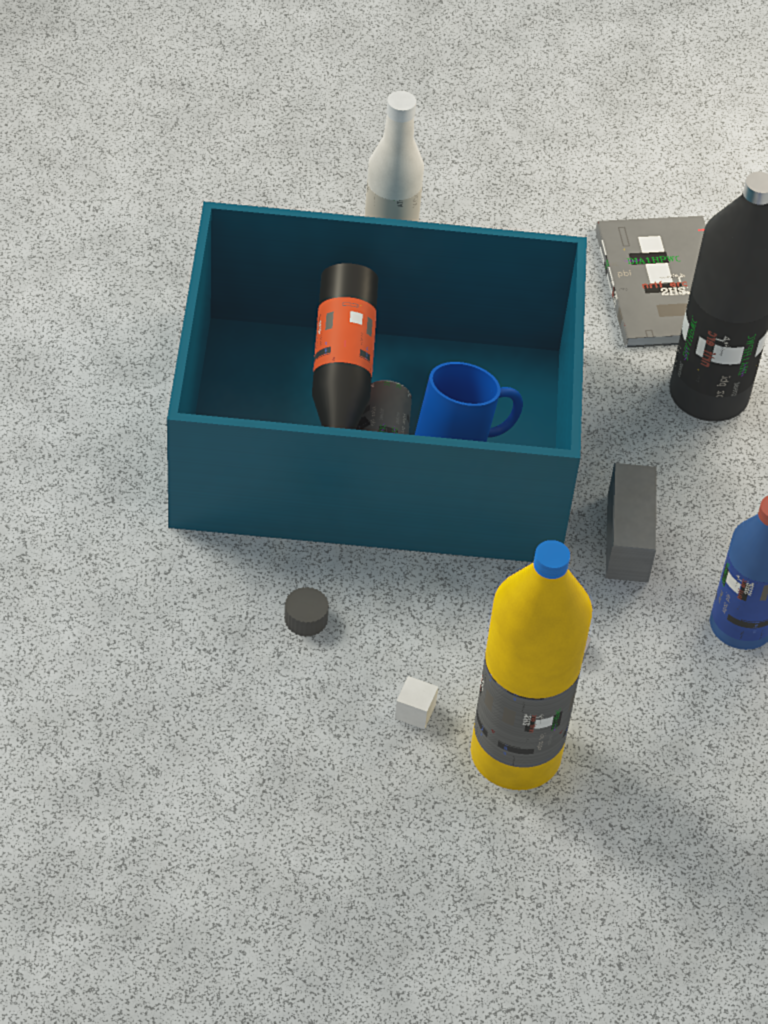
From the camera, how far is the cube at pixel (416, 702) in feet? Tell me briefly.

Somewhere near 8 feet.

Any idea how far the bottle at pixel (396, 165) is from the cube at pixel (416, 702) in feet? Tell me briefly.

It's about 2 feet.

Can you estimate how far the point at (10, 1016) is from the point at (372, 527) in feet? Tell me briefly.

Around 2 feet.

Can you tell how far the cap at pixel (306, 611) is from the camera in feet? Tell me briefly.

The camera is 8 feet from the cap at pixel (306, 611).

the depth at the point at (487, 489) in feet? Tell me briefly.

Around 8 feet.

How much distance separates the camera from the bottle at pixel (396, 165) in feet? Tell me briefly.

9 feet from the camera.

